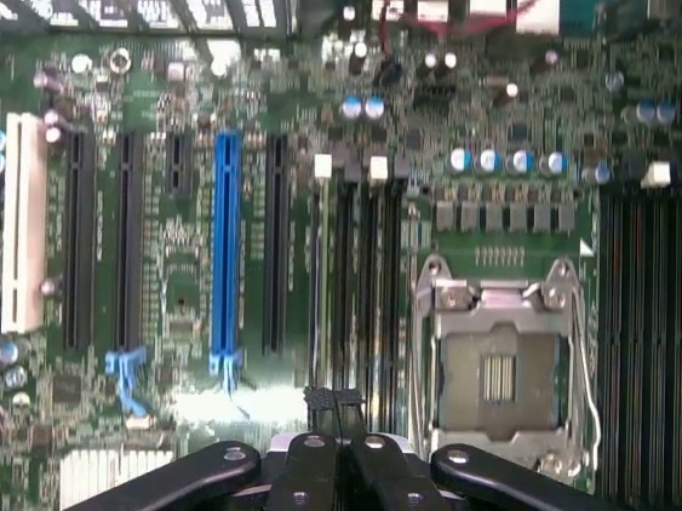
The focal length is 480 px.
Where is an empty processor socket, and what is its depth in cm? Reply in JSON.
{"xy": [494, 372], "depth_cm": 20.3}
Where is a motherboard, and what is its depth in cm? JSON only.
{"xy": [179, 294], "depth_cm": 20.3}
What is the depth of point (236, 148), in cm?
19.6
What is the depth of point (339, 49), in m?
0.206
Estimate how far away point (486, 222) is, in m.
0.201
